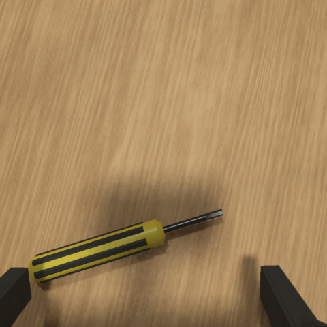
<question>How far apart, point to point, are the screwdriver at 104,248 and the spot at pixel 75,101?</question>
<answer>9.1 cm</answer>
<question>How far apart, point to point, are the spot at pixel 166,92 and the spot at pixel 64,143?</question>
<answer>7.0 cm</answer>
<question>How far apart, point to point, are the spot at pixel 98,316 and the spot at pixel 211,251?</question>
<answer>7.3 cm</answer>
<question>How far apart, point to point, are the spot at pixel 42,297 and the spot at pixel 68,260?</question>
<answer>3.3 cm</answer>
